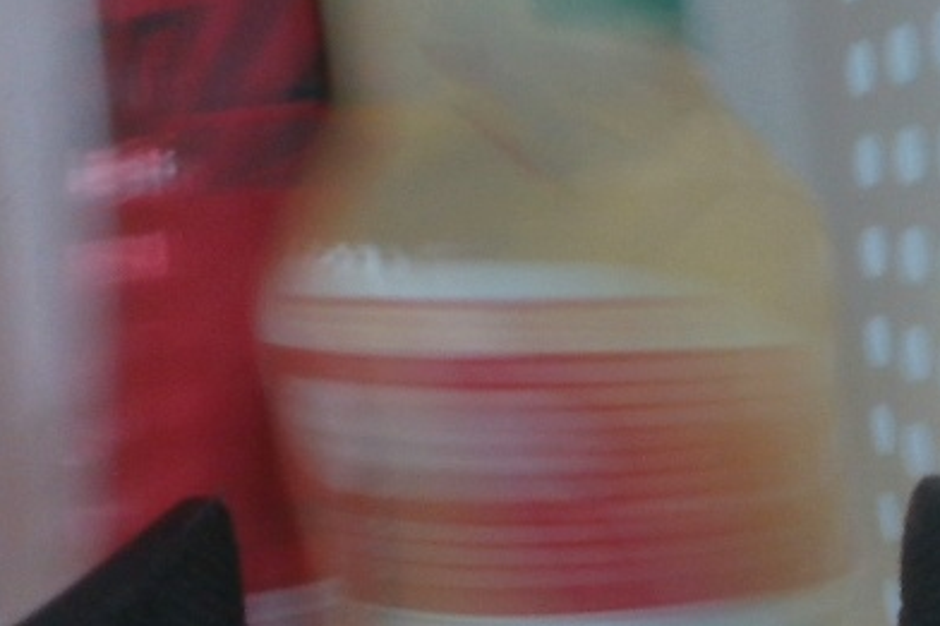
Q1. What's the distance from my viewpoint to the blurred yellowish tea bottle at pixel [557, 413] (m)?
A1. 0.167

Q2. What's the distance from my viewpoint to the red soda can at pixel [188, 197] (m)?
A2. 0.159

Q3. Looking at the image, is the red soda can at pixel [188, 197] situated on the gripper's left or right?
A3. left

